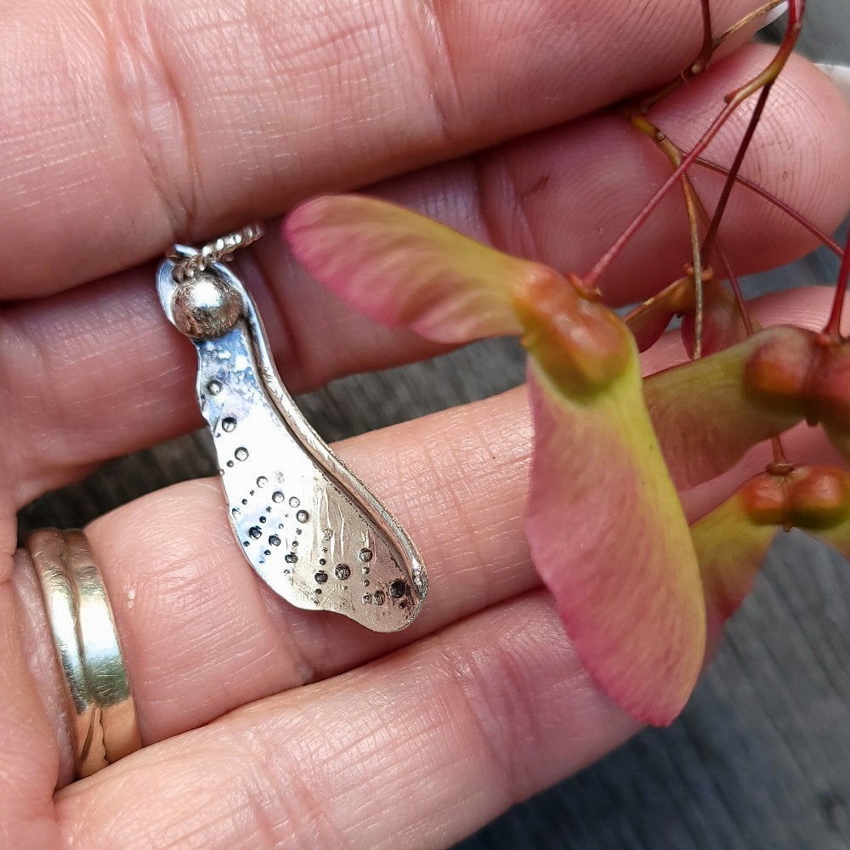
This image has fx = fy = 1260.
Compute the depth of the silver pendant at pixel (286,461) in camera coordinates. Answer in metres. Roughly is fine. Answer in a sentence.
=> From the lens, the silver pendant at pixel (286,461) is about 0.10m away.
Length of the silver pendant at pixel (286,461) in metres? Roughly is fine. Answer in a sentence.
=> From one end to the other, the silver pendant at pixel (286,461) is roughly 0.03m.
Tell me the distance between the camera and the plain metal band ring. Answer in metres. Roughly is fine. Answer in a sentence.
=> The estimated depth of the plain metal band ring from the camera is 0.10m.
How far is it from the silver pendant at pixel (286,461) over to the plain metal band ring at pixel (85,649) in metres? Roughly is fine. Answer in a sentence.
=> As the crow flies, the silver pendant at pixel (286,461) to the plain metal band ring at pixel (85,649) is 0.02m.
